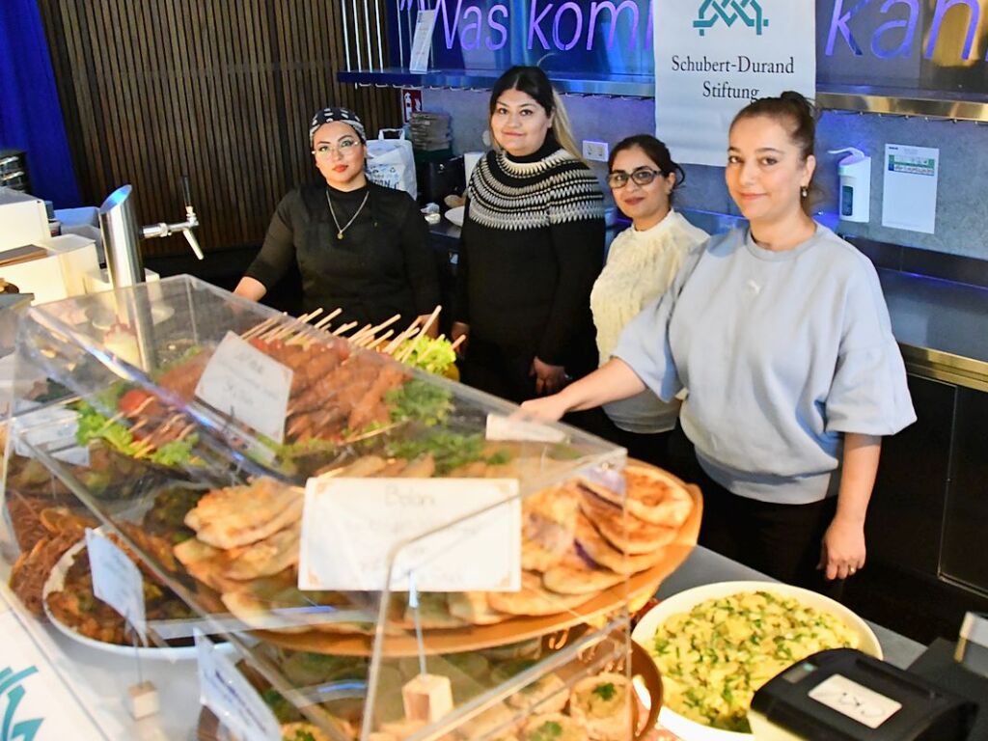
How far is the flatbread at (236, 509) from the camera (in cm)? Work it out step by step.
Endpoints: (184, 523), (303, 493)
Real size ≈ 17.6 cm
Apparent size = √((303 - 184)² + (523 - 493)²) = 123 px
Focal length ≈ 1030 px
Depth = focal length · real size / apparent size = 1030 · 17.6 / 123 = 147.4 cm
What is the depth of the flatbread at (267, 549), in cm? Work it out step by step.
Endpoints: (225, 573), (299, 543)
Real size ≈ 10.8 cm
Apparent size = √((299 - 225)² + (573 - 543)²) = 80 px
Depth = focal length · real size / apparent size = 1030 · 10.8 / 80 = 139.1 cm
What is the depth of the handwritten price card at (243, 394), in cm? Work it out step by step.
Endpoints: (205, 366), (287, 415)
Real size ≈ 15.6 cm
Apparent size = √((287 - 205)² + (415 - 366)²) = 96 px
Depth = focal length · real size / apparent size = 1030 · 15.6 / 96 = 167.4 cm
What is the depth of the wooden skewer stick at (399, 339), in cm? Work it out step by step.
Endpoints: (384, 353), (419, 328)
Real size ≈ 8.8 cm
Apparent size = √((419 - 384)² + (353 - 328)²) = 43 px
Depth = focal length · real size / apparent size = 1030 · 8.8 / 43 = 210.8 cm
